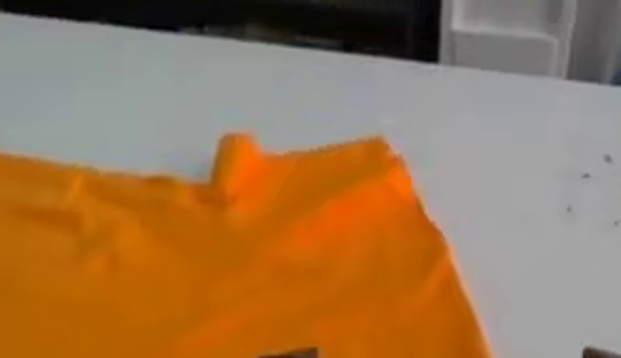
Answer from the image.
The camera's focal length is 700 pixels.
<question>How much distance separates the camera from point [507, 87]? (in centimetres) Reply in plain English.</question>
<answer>Relative to the camera, point [507, 87] sits at a depth of 59.2 centimetres.</answer>
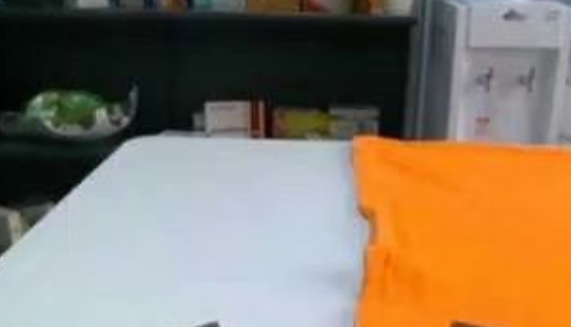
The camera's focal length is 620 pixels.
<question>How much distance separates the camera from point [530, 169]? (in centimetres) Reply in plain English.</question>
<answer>Relative to the camera, point [530, 169] sits at a depth of 59.2 centimetres.</answer>
